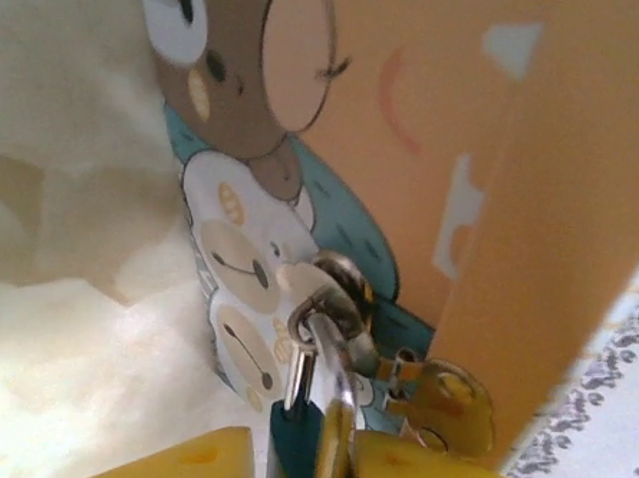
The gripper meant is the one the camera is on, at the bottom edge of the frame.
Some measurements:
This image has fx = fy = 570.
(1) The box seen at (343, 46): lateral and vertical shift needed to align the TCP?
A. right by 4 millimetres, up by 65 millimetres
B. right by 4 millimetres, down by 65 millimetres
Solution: A
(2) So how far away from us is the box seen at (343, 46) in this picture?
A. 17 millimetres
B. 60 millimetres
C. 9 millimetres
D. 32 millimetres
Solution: B
